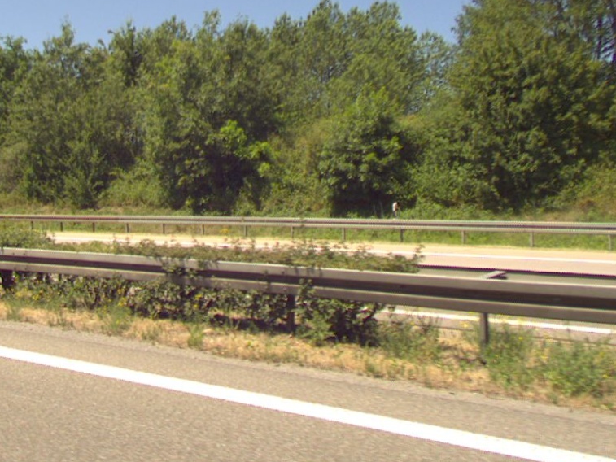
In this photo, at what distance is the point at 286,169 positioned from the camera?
35.7 meters

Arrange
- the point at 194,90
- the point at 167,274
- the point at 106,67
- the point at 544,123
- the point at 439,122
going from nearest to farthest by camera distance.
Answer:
the point at 167,274 < the point at 544,123 < the point at 439,122 < the point at 194,90 < the point at 106,67

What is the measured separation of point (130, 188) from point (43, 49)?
30.7 feet

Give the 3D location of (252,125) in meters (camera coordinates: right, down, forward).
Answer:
(-2.48, -4.57, 36.60)

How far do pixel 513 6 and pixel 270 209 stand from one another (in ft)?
41.2

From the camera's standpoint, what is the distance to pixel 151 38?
5063 cm

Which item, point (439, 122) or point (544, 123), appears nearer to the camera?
point (544, 123)

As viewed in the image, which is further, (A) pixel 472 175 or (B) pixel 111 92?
(B) pixel 111 92

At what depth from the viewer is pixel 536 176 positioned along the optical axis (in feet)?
99.0

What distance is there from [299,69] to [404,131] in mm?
11850

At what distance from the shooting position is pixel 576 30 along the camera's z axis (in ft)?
105

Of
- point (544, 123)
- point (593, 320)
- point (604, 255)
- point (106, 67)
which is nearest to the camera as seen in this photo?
point (593, 320)

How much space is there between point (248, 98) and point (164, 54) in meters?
10.3

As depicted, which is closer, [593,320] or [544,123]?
[593,320]

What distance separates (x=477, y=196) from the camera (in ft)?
103

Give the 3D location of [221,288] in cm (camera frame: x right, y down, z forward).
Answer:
(-95, 62, 896)

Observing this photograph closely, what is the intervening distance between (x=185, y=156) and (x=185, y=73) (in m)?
3.63

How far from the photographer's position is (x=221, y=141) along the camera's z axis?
35.4 m

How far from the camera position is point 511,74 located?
3051cm

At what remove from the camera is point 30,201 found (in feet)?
141

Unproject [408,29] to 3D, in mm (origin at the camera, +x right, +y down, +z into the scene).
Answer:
(5006, -10185, 43946)

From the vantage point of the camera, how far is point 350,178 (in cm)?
3214

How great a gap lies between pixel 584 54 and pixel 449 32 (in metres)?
8.63
